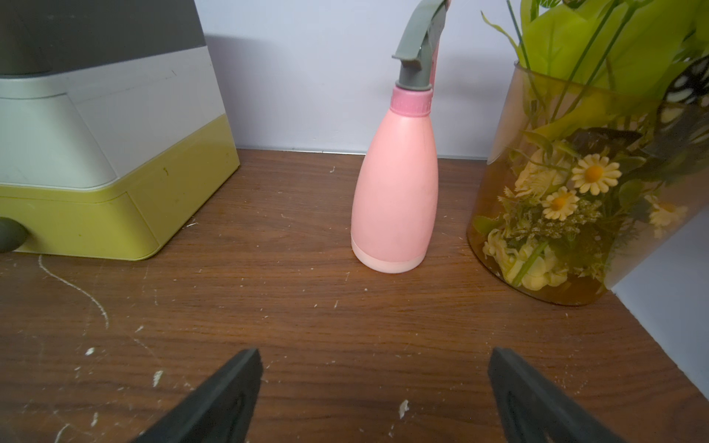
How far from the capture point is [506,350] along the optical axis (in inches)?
3.47

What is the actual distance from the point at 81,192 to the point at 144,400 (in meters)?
0.151

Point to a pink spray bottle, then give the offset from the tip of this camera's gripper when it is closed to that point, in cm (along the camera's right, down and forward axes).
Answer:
(395,184), offset (2.3, -8.0, 10.4)

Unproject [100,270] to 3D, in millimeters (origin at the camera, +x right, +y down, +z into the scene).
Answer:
(-249, 42, 232)

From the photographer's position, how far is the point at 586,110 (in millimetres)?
157

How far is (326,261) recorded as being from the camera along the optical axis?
0.257 metres

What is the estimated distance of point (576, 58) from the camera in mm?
160

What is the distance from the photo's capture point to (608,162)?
0.159 meters

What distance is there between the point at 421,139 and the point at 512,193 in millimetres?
94

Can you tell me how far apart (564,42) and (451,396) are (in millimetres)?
235

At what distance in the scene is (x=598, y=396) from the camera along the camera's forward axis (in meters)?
0.174

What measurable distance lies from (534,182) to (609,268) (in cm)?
8.9

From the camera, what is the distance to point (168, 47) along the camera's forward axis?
24.0 centimetres

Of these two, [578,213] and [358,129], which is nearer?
[578,213]

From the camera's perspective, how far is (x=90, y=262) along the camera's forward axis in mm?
238

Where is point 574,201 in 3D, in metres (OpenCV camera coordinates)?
(0.150, -0.015, 0.180)

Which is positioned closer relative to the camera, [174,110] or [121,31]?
[121,31]

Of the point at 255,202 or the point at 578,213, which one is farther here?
the point at 255,202
